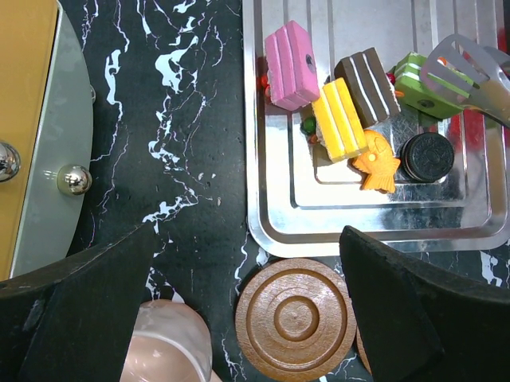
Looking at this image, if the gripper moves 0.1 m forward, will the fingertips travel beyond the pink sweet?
No
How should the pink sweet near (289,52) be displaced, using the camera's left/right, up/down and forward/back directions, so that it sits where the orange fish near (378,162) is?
Right 0.08 m; down 0.09 m; forward 0.02 m
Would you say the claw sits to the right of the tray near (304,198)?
No
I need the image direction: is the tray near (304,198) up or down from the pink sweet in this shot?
Down
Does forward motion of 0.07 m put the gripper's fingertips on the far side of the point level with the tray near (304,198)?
No
